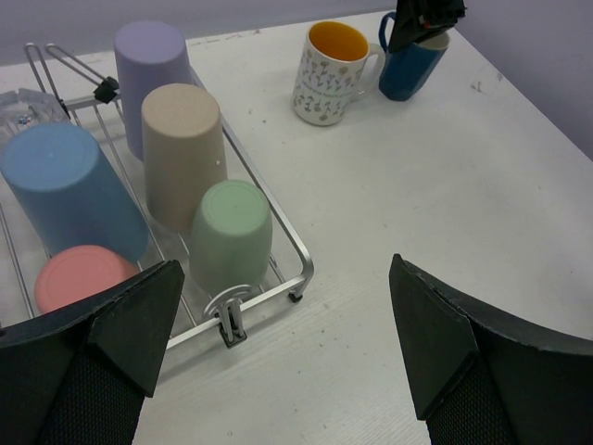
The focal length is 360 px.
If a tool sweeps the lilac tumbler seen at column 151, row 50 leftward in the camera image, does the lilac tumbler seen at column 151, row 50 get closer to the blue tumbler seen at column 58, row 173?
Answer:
Yes.
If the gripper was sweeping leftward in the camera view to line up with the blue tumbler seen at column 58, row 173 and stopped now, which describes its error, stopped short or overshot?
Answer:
Stopped short.
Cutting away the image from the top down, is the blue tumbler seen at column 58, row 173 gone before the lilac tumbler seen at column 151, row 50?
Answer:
No.
